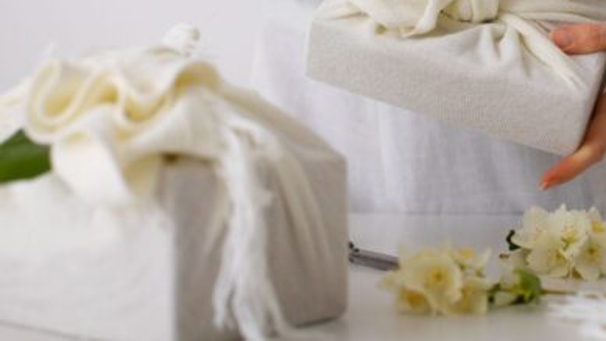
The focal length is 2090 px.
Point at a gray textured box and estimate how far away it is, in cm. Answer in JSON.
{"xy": [458, 80], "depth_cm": 175.2}
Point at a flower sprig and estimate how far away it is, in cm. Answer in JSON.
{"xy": [457, 282], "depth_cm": 148.2}
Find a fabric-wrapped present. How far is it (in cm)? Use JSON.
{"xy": [472, 38], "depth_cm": 175.7}
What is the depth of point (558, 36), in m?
1.788
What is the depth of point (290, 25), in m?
2.167
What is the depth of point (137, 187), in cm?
133.0
